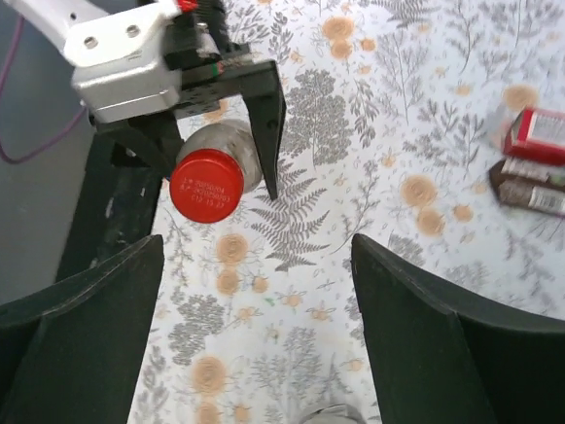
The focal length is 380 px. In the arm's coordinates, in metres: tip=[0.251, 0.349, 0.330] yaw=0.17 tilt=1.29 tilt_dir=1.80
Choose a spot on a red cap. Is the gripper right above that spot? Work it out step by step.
Red cap: at (206, 186)
Going straight down, the gripper lands at: (307, 320)
Error right in the picture ~ -0.035 m
Error up in the picture ~ 0.044 m
Picture right, in the arm's axes = (cos(yaw), sin(yaw)) = (cos(0.17), sin(0.17)) = (0.986, 0.169)
Picture up, in the arm's axes = (-sin(yaw), cos(yaw)) = (-0.169, 0.986)
Move = error right * picture right + error up * picture up = -0.035 * (0.986, 0.169) + 0.044 * (-0.169, 0.986) = (-0.042, 0.037) m
Target = tip + move = (0.251, 0.349) + (-0.042, 0.037) = (0.209, 0.386) m
Distance to move = sqrt((-0.042)**2 + 0.037**2) = 0.056 m
Lined up (within 0.02 m)? 0.056 >= 0.02, so no
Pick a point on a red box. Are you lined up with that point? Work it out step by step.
Red box: at (539, 134)
Going straight down, the gripper lands at: (307, 320)
Error right in the picture ~ 0.268 m
Error up in the picture ~ 0.187 m
Picture right, in the arm's axes = (cos(yaw), sin(yaw)) = (cos(0.17), sin(0.17)) = (0.986, 0.169)
Picture up, in the arm's axes = (-sin(yaw), cos(yaw)) = (-0.169, 0.986)
Move = error right * picture right + error up * picture up = 0.268 * (0.986, 0.169) + 0.187 * (-0.169, 0.986) = (0.233, 0.230) m
Target = tip + move = (0.251, 0.349) + (0.233, 0.230) = (0.484, 0.579) m
Distance to move = sqrt(0.233**2 + 0.230**2) = 0.327 m
Lined up (within 0.02 m)? 0.327 >= 0.02, so no
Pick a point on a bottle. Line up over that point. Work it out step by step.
Bottle: at (217, 170)
Going straight down, the gripper lands at: (307, 320)
Error right in the picture ~ -0.027 m
Error up in the picture ~ 0.049 m
Picture right, in the arm's axes = (cos(yaw), sin(yaw)) = (cos(0.17), sin(0.17)) = (0.986, 0.169)
Picture up, in the arm's axes = (-sin(yaw), cos(yaw)) = (-0.169, 0.986)
Move = error right * picture right + error up * picture up = -0.027 * (0.986, 0.169) + 0.049 * (-0.169, 0.986) = (-0.035, 0.044) m
Target = tip + move = (0.251, 0.349) + (-0.035, 0.044) = (0.216, 0.393) m
Distance to move = sqrt((-0.035)**2 + 0.044**2) = 0.056 m
Lined up to begin with (within 0.02 m)? 0.056 >= 0.02, so no
